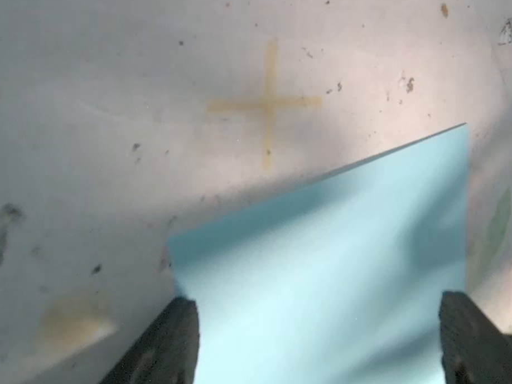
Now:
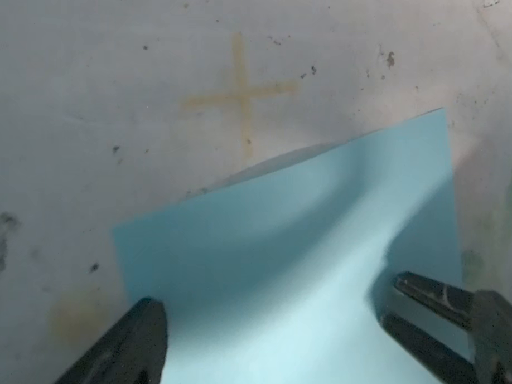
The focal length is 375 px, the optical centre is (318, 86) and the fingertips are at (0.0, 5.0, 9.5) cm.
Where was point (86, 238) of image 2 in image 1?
[93, 238]
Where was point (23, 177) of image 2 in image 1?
[35, 169]
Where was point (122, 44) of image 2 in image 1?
[158, 37]
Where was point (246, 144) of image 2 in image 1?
[266, 155]
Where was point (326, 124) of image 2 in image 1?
[343, 142]
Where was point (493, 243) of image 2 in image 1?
[471, 271]
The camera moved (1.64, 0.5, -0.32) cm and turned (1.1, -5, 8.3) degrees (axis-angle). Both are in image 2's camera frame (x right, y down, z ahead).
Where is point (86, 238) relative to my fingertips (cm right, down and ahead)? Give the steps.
Same point in image 1: (93, 238)
Lens distortion: small
With the camera's turn undone = (93, 238) rotated by (-1.1, 5, -8.3) degrees = (157, 267)
Parallax in x = 157 - 86 = 71 px
Pixels from centre = 157 - 318 = -161 px
Depth = (focal length · move right - pixels from centre · move ahead) / parallax = (375 · 1.64 - (-161) · (-0.32)) / 71 = (615 - 51.52) / 71 = 563.48 / 71 = 7.9 cm
Right of the camera ≈ -4.9 cm
Down from the camera ≈ 3.0 cm
Offset = (right, down, depth) - fingertips = (-4.9, 3.0, 7.9) - (0.0, 5.0, 9.5) = (-4.9, -2.0, -1.6) cm
Would the fingertips close on that exact spot? no
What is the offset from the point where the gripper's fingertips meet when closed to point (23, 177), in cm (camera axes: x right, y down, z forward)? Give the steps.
Same point in image 1: (35, 169)
Lens distortion: small
With the camera's turn undone = (35, 169) rotated by (-1.1, 5, -8.3) degrees = (96, 207)
Parallax in x = 96 - 23 = 73 px
Pixels from centre = 96 - 318 = -222 px
Depth = (focal length · move right - pixels from centre · move ahead) / parallax = (375 · 1.64 - (-222) · (-0.32)) / 73 = (615 - 71.04) / 73 = 543.96 / 73 = 7.5 cm
Right of the camera = (x - centre x) · depth / focal length = (23 - 318) · 7.5 / 375 = -5.9 cm
Down from the camera = (y - centre y) · depth / focal length = (177 - 86) · 7.5 / 375 = 1.8 cm
Offset = (right, down, depth) - fingertips = (-5.9, 1.8, 7.5) - (0.0, 5.0, 9.5) = (-5.9, -3.2, -2.0) cm
Would the fingertips close on that exact spot? no
